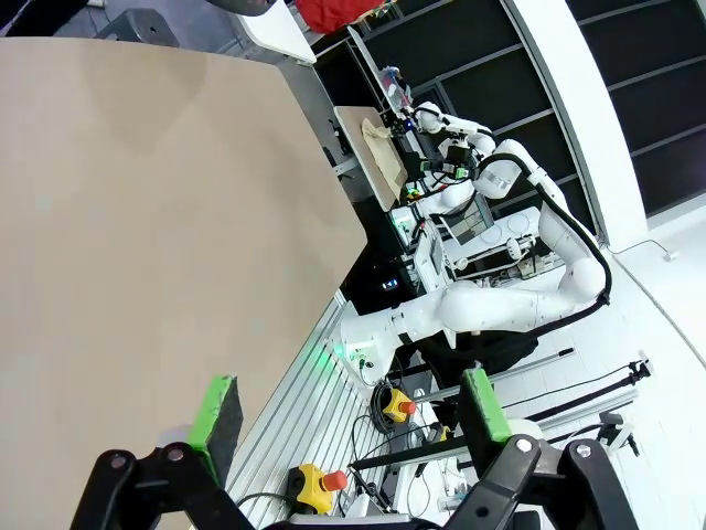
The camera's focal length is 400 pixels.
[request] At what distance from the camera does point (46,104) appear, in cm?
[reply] About 34.0 cm.
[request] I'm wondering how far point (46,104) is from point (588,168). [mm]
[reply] About 4765 mm.
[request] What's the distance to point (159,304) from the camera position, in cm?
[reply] About 42.8 cm.
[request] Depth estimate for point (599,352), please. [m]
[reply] About 2.932 m.
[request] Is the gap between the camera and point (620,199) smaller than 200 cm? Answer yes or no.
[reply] No.
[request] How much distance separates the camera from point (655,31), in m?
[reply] About 3.036 m.
